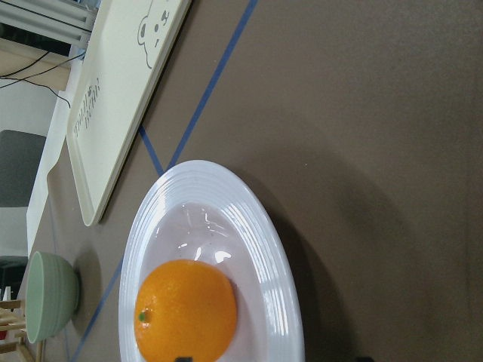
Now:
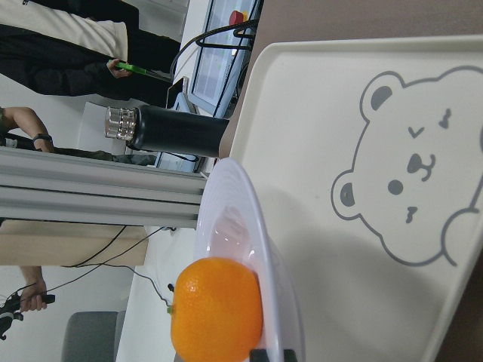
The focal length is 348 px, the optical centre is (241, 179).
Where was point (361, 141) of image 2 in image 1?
out of view
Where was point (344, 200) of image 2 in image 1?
[143, 34]
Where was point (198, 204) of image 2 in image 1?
[81, 28]
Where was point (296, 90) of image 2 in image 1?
out of view
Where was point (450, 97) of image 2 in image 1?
out of view
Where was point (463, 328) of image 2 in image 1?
[157, 96]
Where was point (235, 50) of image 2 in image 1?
out of view
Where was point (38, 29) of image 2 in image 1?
out of view
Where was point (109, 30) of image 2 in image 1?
out of view
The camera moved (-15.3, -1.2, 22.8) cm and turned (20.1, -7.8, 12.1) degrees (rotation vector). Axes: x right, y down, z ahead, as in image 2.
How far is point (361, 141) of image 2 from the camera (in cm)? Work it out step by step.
Match in image 1: out of view, so can't triangulate
Depth: about 24.4 cm
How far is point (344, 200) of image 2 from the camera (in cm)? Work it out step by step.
Match in image 1: (143, 34)
Lens distortion: small
With the camera's turn undone = (143, 34) rotated by (-20.1, 7.8, -12.1) degrees = (184, 181)
Shift in x = 184 - 344 = -160 px
Pixels from centre = 184 - 241 = -57 px
Depth = (focal length * move right - pixels from centre * move ahead) / shift = (348 * (-15.3) - (-57) * 22.8) / (-160) = (-5324.4 - (-1299.6)) / (-160) = -4024.8 / (-160) = 25.2 cm
